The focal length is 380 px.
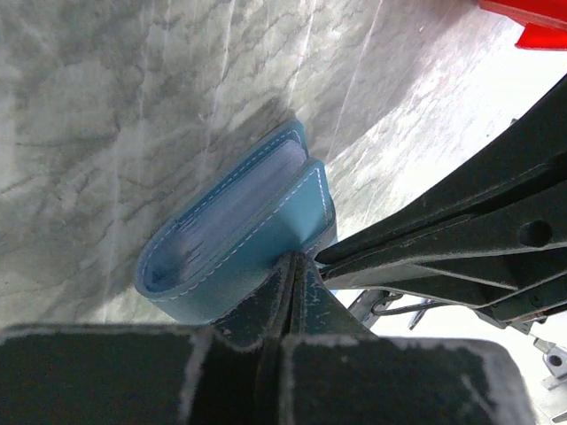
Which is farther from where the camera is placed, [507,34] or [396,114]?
[507,34]

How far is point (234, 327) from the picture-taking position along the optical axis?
0.078 meters

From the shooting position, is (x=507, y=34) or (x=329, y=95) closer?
(x=329, y=95)

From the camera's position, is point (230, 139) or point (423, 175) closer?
point (230, 139)

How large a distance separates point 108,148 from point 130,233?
2.9cm

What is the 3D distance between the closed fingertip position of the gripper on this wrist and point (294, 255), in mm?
13

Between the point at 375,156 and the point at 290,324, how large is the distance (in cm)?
16.3

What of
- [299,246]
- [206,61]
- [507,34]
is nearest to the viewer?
[206,61]

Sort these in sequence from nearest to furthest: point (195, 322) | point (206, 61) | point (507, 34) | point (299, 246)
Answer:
point (206, 61), point (195, 322), point (299, 246), point (507, 34)

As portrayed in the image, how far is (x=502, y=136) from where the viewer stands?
12.4 cm

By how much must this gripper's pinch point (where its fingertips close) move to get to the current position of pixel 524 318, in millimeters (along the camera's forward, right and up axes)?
(7, 98, -28)

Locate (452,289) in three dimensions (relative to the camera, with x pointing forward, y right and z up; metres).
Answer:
(0.163, 0.075, -0.034)

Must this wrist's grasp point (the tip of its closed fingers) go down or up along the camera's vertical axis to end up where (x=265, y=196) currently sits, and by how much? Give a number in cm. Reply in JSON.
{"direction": "up", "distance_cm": 2.4}

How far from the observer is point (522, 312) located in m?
0.152

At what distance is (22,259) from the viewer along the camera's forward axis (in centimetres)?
9.7

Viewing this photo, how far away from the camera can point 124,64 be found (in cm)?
9.1

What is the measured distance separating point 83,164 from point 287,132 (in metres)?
0.071

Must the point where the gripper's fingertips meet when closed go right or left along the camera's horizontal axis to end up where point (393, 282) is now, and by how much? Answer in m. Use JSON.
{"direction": "right", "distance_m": 0.042}

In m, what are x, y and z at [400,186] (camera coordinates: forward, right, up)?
(0.292, 0.091, 0.020)

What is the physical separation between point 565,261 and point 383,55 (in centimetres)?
11.5

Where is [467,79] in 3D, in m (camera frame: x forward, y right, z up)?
(0.282, 0.141, 0.102)

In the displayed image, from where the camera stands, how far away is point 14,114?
0.080 m

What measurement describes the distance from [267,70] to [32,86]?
2.65 inches

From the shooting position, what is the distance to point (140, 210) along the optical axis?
0.382ft

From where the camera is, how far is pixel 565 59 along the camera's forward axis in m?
0.504

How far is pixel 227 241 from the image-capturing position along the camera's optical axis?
12.6 centimetres

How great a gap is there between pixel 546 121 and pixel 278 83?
88 mm
